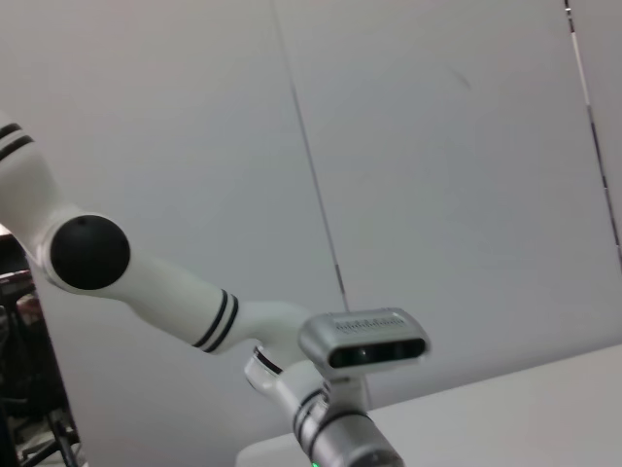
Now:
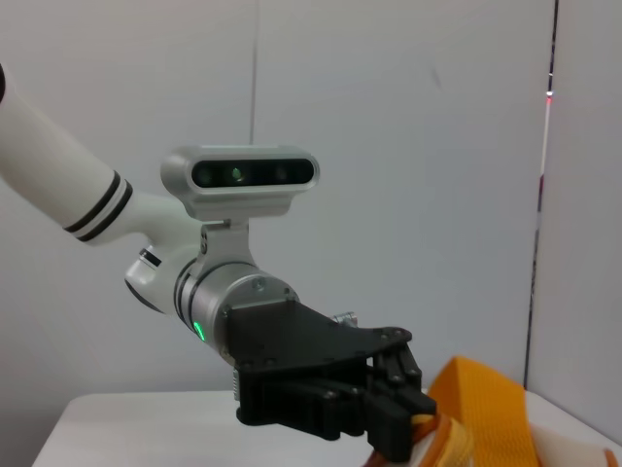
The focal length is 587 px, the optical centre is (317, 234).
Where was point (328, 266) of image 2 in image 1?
[418, 280]
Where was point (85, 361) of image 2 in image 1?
[238, 418]
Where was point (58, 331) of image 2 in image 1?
[210, 399]
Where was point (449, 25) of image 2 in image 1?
[464, 34]
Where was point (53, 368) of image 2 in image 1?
[215, 430]
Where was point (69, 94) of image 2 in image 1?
[162, 205]
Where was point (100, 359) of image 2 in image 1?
[249, 413]
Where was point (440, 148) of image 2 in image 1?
[489, 144]
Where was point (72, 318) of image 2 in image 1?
[217, 385]
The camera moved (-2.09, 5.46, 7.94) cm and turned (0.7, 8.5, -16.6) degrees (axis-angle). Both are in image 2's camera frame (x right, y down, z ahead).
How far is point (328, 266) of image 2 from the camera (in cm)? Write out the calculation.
Same point in image 1: (418, 280)
Lens distortion: small
With the camera's turn undone = (418, 280) rotated by (-0.7, -8.5, 16.6) degrees = (313, 301)
Parallax in y = 301 - 266 = 35 px
Pixels from centre = 301 - 234 = 67 px
Depth = (focal length × move down - pixels from centre × move ahead) / parallax = (587 × 5.46 - 67 × 7.94) / 35 = (3205.02 - 531.98) / 35 = 2673.04 / 35 = 76.4 cm
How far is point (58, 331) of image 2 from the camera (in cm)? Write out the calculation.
Same point in image 1: (210, 399)
Lens distortion: small
With the camera's turn undone = (210, 399) rotated by (-0.7, -8.5, 16.6) degrees = (71, 362)
Parallax in y = 362 - 331 = 31 px
Pixels from centre = 362 - 234 = 128 px
Depth = (focal length × move down - pixels from centre × move ahead) / parallax = (587 × 5.46 - 128 × 7.94) / 31 = (3205.02 - 1016.32) / 31 = 2188.7 / 31 = 70.6 cm
